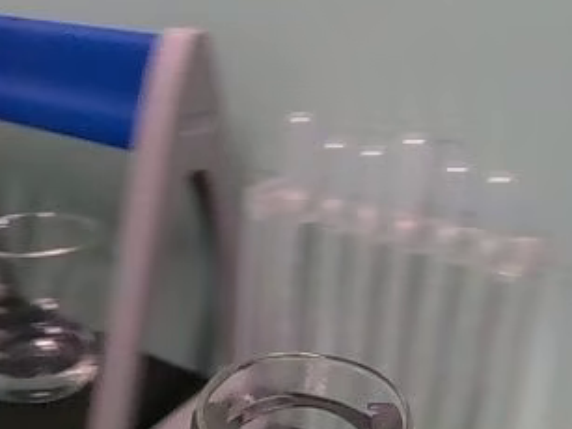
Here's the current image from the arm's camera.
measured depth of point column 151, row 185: 16.0 inches.
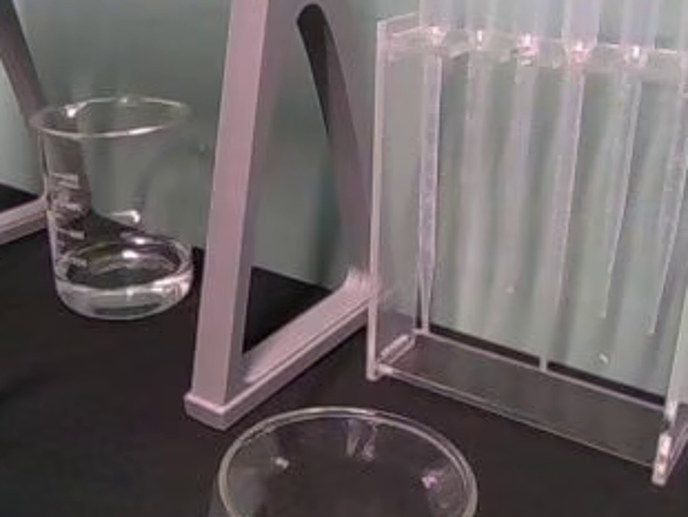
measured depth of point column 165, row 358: 19.2 inches.
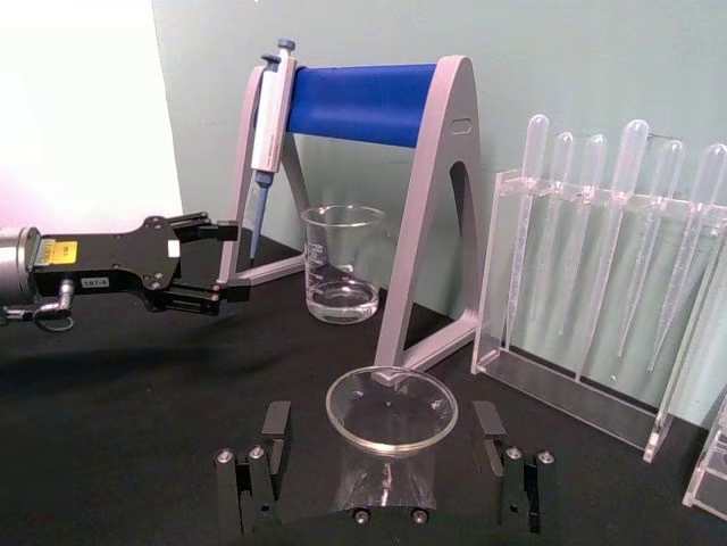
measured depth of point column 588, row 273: 15.3 inches.
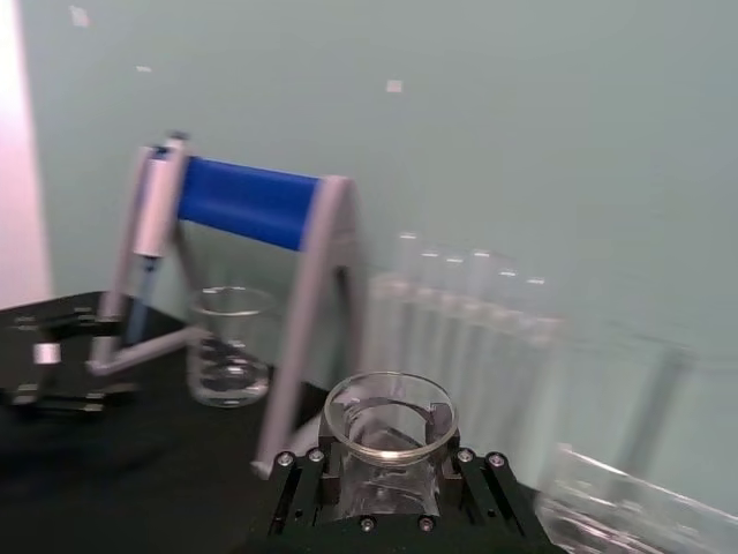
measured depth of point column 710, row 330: 13.3 inches.
